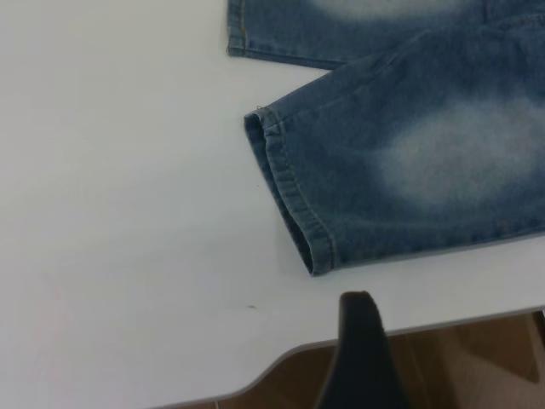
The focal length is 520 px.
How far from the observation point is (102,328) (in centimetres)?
38.9

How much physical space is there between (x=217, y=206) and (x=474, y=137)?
22.2 centimetres

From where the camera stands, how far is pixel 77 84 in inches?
20.07

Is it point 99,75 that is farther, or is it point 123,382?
point 99,75

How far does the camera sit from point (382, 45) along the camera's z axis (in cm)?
48.4

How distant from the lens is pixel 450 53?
1.501ft

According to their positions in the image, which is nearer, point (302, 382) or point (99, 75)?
point (302, 382)

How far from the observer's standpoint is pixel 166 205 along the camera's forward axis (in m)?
0.44

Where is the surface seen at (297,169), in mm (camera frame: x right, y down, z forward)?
(15, -33, 427)

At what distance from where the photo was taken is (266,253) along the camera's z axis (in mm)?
411

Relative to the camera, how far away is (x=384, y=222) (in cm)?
40.2

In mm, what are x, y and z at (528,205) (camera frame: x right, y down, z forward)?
(194, -4, 409)

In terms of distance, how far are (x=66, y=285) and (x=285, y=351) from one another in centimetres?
17.8

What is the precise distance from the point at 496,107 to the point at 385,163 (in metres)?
0.11

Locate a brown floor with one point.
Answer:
[460,366]

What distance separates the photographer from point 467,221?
1.326 feet

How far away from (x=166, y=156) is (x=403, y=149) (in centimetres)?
20.5
